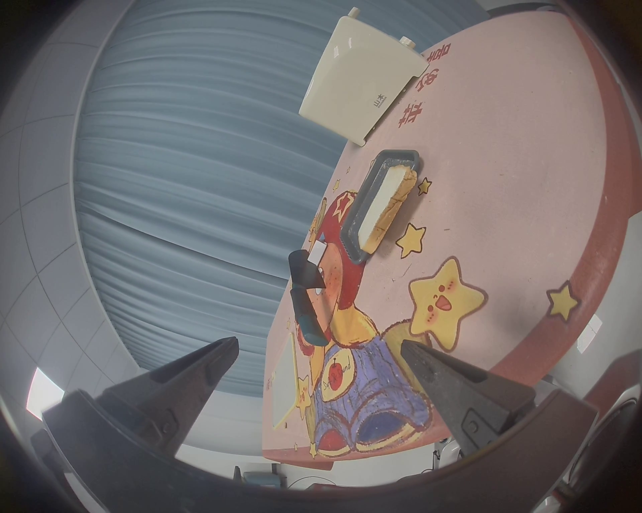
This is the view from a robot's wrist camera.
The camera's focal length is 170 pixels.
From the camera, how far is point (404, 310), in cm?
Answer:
From the look of it, point (404, 310) is 14.1 centimeters from the camera.
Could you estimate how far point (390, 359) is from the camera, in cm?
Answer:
Point (390, 359) has a depth from the camera of 13.5 centimeters.
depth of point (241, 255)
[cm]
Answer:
Point (241, 255) appears at a camera distance of 113.7 centimeters.
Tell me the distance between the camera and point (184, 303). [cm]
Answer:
In this image, the depth of point (184, 303) is roughly 128.8 centimeters.
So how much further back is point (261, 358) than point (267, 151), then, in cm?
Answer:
Along the optical axis, point (261, 358) is offset behind point (267, 151) by 101.5 centimeters.
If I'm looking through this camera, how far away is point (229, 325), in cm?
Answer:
Measured from the camera, point (229, 325) is 149.1 centimeters away.
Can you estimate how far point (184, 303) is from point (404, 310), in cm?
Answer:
Taking depth into account, point (404, 310) and point (184, 303) are 177.7 centimeters apart.
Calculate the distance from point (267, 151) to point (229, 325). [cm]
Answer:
Going straight from point (267, 151) to point (229, 325) covers 152.7 centimeters.
